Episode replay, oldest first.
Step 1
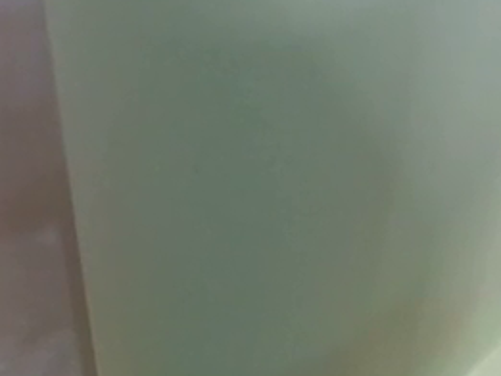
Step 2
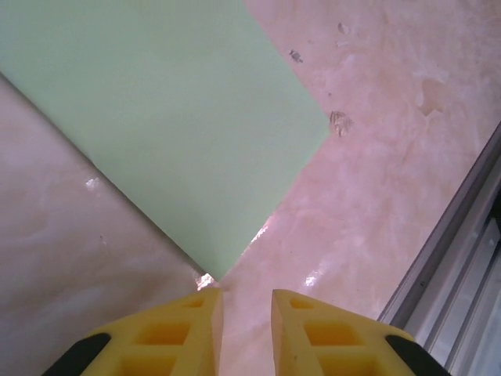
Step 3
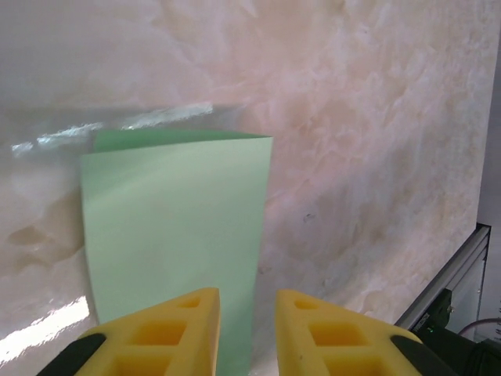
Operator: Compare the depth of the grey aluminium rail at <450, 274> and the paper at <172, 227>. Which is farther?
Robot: the grey aluminium rail
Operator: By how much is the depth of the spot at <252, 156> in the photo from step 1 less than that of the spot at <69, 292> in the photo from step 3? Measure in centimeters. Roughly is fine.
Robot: 6 centimetres
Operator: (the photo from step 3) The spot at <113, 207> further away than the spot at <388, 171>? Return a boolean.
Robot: false
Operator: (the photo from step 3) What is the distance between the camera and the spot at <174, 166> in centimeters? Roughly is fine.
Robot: 16 centimetres
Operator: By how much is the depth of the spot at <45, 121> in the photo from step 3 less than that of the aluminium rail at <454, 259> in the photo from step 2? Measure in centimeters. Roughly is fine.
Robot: 11 centimetres
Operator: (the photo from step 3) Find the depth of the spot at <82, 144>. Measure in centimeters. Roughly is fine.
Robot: 13 centimetres
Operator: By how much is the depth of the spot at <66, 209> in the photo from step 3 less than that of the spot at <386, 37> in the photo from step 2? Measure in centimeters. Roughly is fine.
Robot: 7 centimetres
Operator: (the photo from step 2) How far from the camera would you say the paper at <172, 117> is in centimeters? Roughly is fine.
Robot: 11 centimetres
